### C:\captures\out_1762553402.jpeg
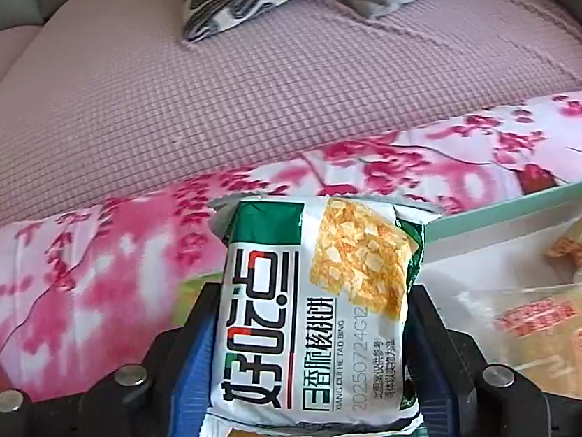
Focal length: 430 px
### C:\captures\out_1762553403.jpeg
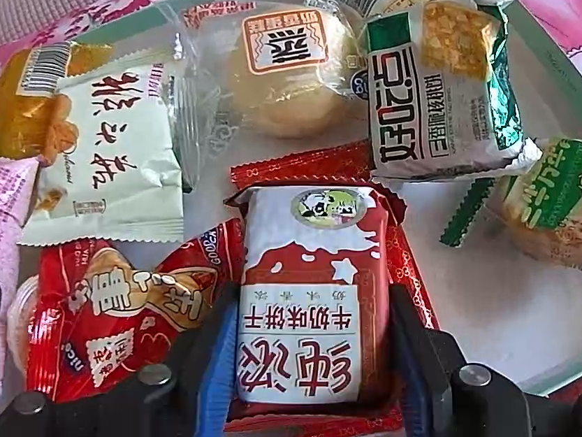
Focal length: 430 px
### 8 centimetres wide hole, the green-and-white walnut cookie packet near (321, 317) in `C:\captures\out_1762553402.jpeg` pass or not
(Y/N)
Y

